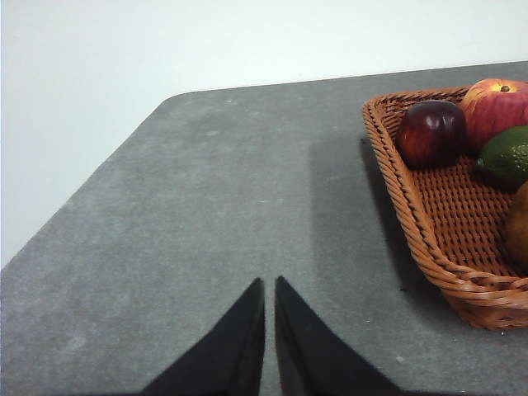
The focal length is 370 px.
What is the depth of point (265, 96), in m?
0.683
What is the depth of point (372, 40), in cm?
67.5
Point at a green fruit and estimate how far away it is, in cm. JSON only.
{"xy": [503, 160], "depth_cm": 30.9}
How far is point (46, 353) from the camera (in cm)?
25.4
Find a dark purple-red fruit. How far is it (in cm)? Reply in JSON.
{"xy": [431, 138], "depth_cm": 34.3}
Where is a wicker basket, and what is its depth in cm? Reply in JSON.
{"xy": [451, 214], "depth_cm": 31.2}
